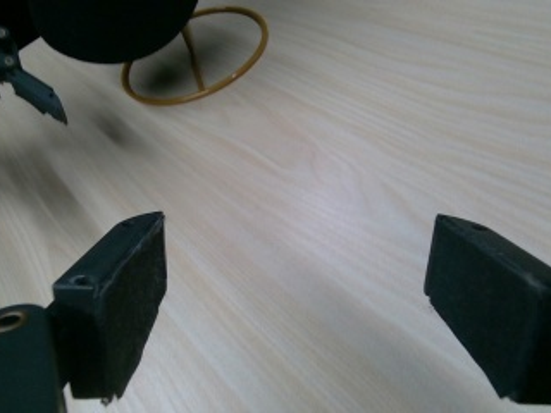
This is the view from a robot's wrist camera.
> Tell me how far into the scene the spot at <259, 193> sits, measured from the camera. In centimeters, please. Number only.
26.3
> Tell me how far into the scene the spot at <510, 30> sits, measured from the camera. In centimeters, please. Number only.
29.6
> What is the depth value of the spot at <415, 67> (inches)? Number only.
11.7
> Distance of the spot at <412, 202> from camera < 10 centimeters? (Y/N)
N
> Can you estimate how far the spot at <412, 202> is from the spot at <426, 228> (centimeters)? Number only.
1.9
